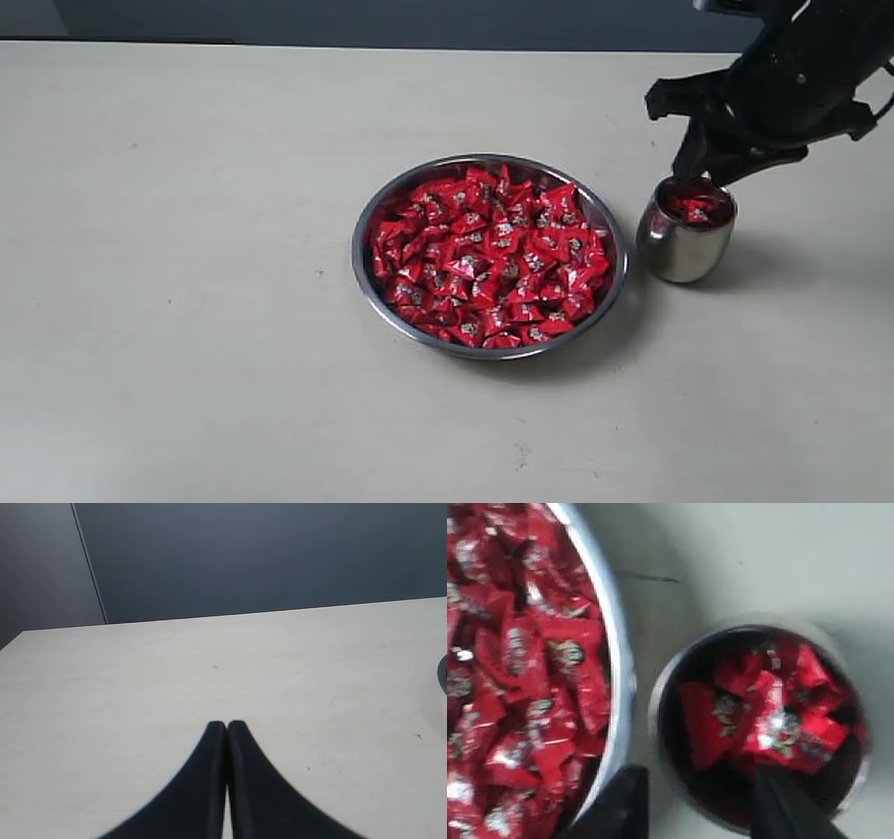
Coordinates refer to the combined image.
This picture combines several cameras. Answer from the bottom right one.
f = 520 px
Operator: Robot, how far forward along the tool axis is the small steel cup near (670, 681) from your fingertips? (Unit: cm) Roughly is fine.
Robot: 5 cm
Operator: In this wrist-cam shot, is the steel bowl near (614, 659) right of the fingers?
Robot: nope
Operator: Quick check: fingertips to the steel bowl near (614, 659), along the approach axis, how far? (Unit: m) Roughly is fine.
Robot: 0.09 m
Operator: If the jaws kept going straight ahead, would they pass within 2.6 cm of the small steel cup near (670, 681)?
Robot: yep
